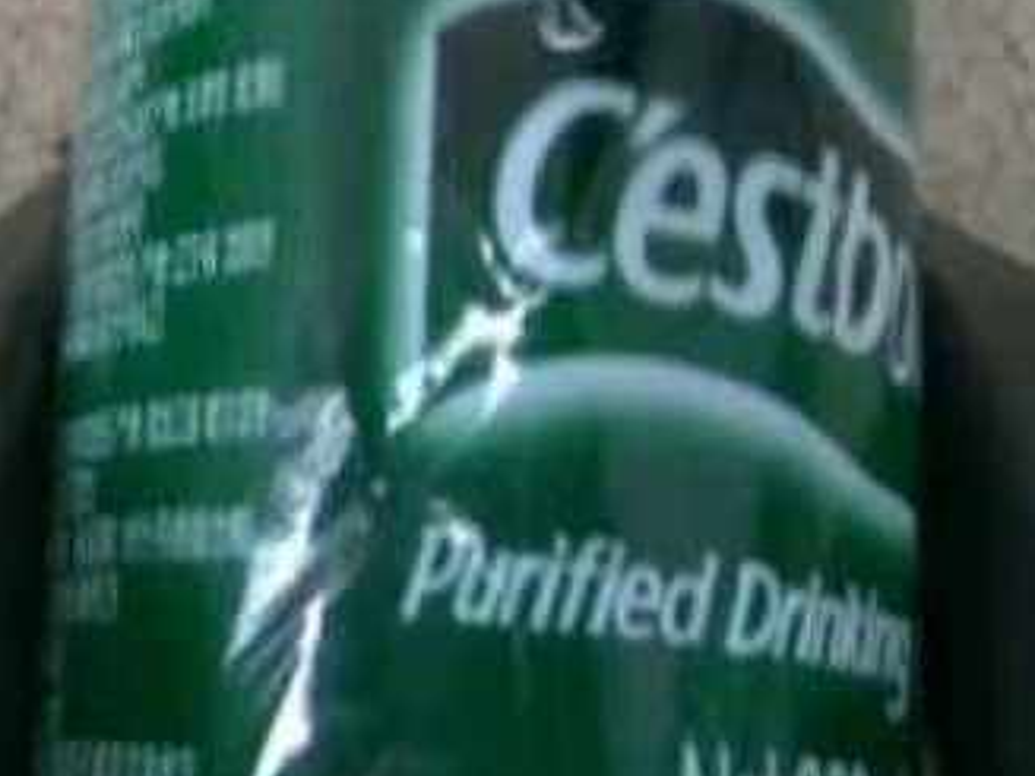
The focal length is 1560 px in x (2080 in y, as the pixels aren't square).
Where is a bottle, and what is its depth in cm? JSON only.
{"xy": [489, 774], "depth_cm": 8.4}
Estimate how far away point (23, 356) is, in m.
0.106
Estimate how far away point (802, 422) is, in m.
0.091
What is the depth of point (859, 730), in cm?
9.1
